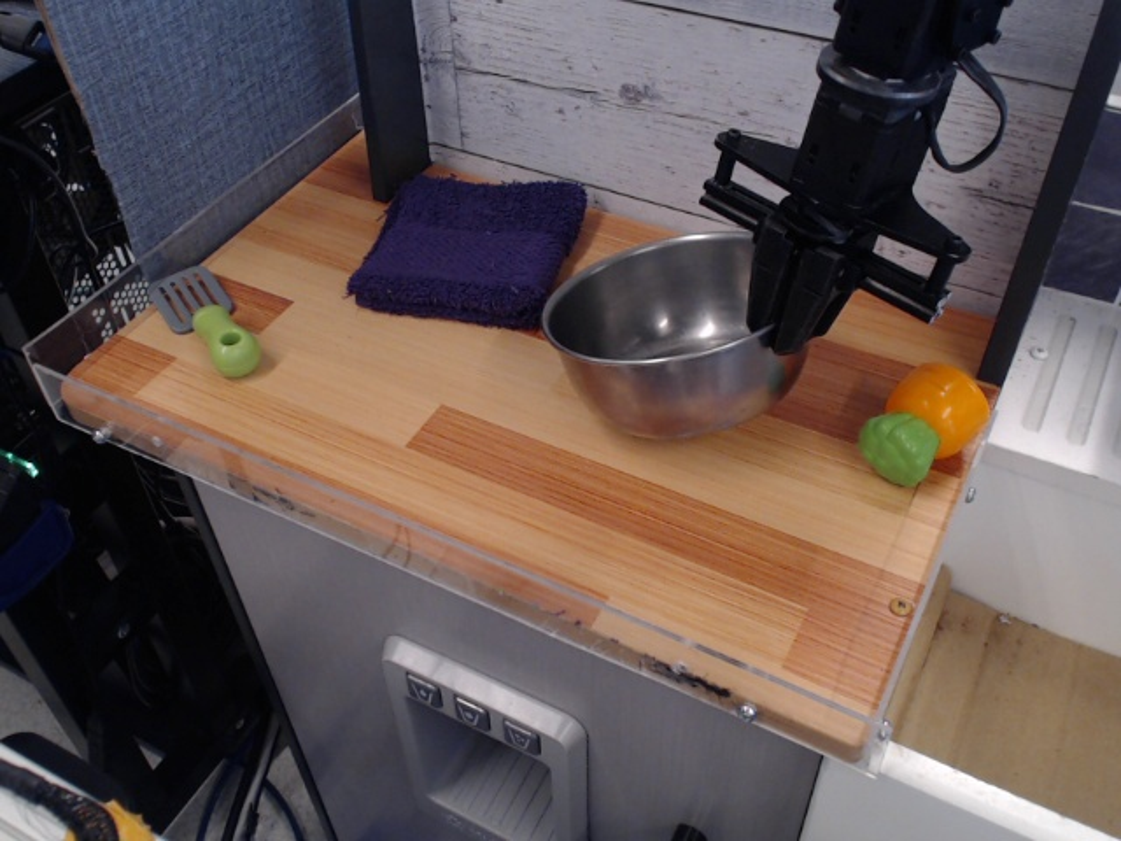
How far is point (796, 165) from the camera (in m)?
0.375
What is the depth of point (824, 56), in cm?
34.9
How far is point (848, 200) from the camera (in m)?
0.365
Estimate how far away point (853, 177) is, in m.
0.360
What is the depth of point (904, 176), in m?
0.381
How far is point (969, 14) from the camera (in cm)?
32.4
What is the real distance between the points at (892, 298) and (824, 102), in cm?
7.3
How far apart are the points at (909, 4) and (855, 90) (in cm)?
2.9
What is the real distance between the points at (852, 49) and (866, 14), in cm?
1.2
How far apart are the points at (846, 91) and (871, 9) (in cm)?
2.5
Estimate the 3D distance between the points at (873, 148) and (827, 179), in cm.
2.1
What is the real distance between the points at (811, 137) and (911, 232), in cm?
4.7
